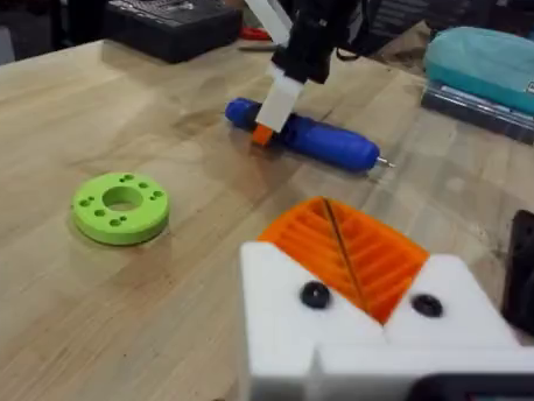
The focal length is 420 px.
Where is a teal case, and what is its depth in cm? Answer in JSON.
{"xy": [503, 68], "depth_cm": 69.9}
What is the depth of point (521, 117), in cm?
69.6
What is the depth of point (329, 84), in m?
0.76
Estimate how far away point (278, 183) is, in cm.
49.5
